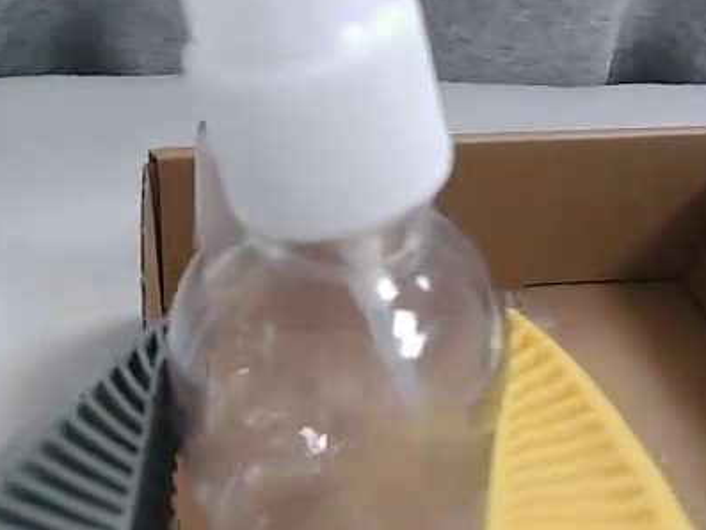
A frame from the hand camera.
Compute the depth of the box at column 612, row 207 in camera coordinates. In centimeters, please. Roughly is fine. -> 24 cm
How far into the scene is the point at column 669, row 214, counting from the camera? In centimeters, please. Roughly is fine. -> 24 cm
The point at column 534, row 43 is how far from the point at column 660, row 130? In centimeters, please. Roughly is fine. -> 12 cm
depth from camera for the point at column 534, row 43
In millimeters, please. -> 326 mm
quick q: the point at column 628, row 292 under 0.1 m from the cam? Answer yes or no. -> no
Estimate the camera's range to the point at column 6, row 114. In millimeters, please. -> 309 mm
